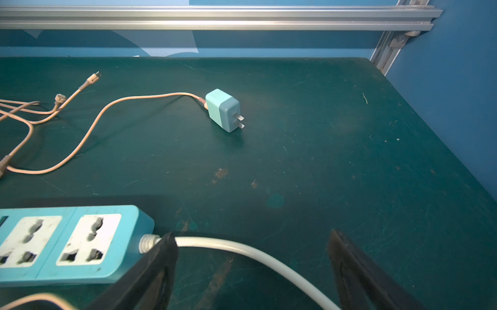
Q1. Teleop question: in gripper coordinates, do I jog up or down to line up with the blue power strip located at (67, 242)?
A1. down

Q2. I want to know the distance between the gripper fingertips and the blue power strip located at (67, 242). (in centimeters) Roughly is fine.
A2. 15cm

